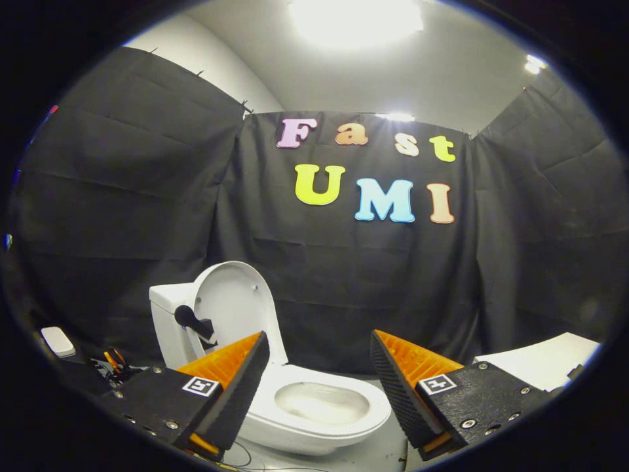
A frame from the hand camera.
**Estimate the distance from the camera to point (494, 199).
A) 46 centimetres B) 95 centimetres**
B) 95 centimetres

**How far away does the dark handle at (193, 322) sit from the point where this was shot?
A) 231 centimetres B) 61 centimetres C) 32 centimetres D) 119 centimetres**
C) 32 centimetres

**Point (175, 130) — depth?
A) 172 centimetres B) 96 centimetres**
B) 96 centimetres

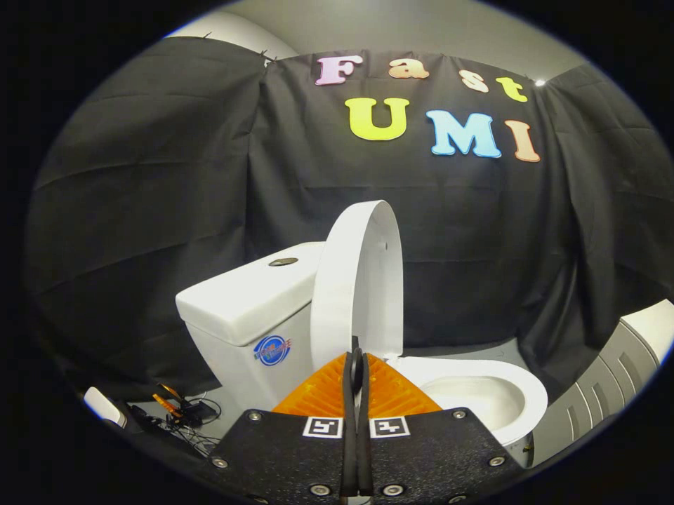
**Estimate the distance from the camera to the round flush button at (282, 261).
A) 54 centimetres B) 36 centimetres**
B) 36 centimetres

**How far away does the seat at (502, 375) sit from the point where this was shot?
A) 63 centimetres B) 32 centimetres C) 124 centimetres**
B) 32 centimetres

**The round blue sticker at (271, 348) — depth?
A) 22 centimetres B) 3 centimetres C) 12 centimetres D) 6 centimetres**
A) 22 centimetres

